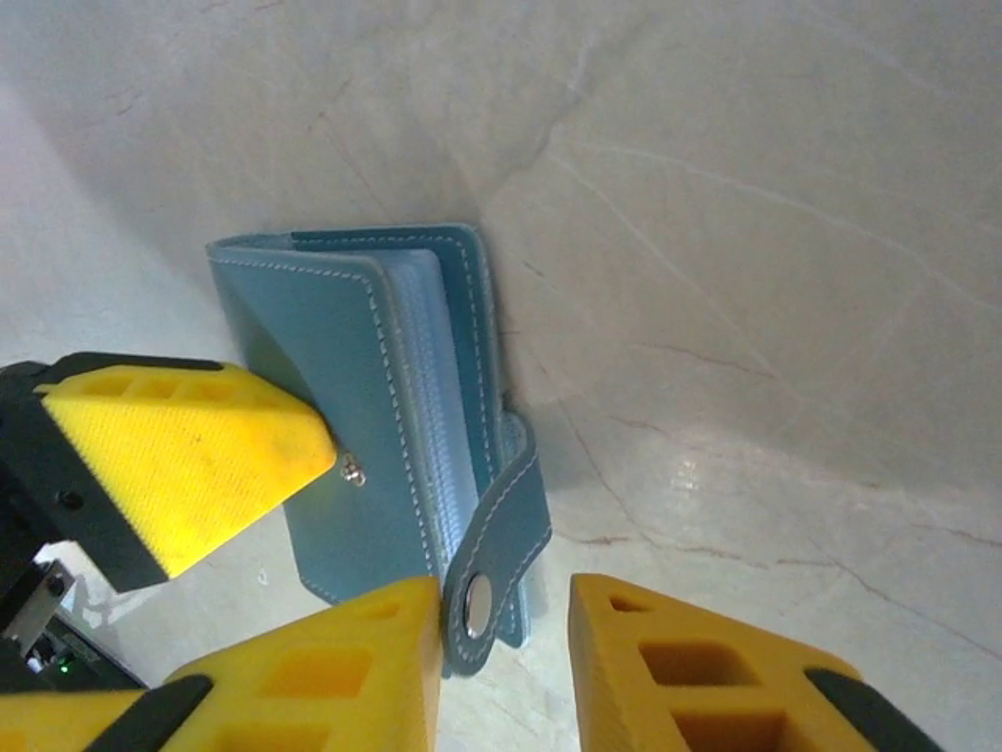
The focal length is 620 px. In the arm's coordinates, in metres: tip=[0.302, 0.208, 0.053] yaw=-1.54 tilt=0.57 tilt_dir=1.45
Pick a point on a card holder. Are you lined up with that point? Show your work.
Card holder: pixel (370, 321)
Where the gripper would land: (616, 480)
Gap right in the image ≈ -0.045 m
Gap up in the image ≈ 0.032 m
Image right, in the arm's axes = (cos(yaw), sin(yaw)) = (cos(-1.54), sin(-1.54)) = (0.031, -1.000)
Image up, in the arm's axes = (-sin(yaw), cos(yaw)) = (1.000, 0.031)
Move = gap right × image right + gap up × image up = -0.045 × (0.031, -1.000) + 0.032 × (1.000, 0.031) = (0.031, 0.046) m
Target = tip + move = (0.302, 0.208) + (0.031, 0.046) = (0.333, 0.254) m
Length of the move = √(0.031² + 0.046²) = 0.055 m
Lined up (within 0.02 m)? 0.055 ≥ 0.02, so no
